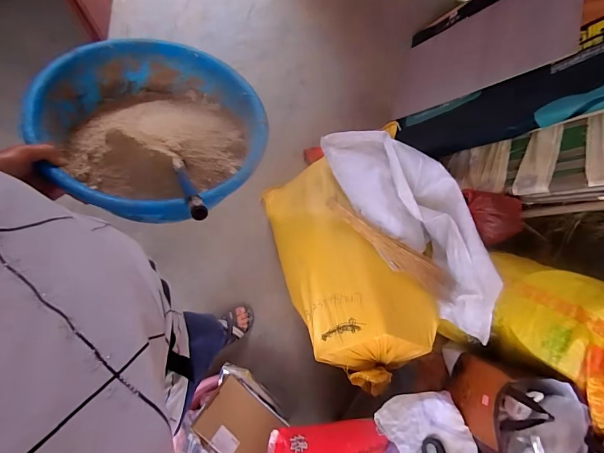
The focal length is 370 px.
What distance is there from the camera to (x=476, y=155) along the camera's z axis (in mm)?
1361

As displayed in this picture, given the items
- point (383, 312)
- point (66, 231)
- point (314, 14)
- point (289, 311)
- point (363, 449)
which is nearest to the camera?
point (66, 231)

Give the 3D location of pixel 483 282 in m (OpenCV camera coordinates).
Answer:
(0.534, 0.166, 1.089)

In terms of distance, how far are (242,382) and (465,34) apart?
5.311 ft

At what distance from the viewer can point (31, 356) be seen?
0.215m

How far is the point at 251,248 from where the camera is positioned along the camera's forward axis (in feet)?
4.693

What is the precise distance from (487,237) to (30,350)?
1.214 m

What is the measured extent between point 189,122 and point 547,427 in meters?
1.066

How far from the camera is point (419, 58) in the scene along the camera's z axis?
175.5 centimetres

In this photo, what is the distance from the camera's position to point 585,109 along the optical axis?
1020 mm

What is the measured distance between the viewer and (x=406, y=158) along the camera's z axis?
49.03 inches

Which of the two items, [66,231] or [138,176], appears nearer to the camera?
[66,231]

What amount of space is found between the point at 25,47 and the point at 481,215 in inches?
76.18

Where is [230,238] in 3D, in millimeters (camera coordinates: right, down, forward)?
(-283, 49, 1465)

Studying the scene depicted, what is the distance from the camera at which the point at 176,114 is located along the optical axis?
0.689 meters

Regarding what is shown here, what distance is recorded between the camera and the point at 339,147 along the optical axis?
4.042 feet

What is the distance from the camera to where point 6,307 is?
0.224 metres

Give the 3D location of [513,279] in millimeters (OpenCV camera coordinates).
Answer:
(594, 150, 1039)

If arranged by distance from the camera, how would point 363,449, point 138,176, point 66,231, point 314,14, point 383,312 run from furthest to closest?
point 314,14
point 383,312
point 363,449
point 138,176
point 66,231

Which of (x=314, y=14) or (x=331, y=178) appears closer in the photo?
(x=331, y=178)

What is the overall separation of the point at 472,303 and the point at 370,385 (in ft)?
1.302

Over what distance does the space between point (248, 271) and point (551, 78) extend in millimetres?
1156
